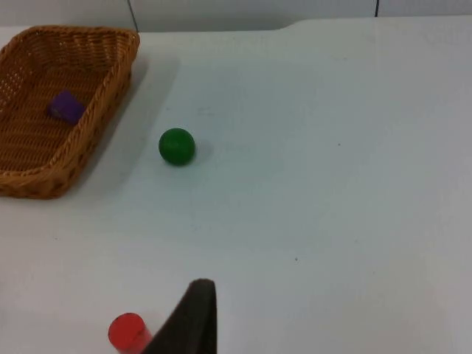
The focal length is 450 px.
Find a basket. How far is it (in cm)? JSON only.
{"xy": [111, 89], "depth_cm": 57.6}
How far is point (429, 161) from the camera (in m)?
0.511
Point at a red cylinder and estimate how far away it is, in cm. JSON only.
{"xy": [127, 332], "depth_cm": 35.7}
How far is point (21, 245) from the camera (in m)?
0.498
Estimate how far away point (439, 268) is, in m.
0.426
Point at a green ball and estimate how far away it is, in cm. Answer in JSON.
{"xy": [177, 146], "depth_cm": 52.4}
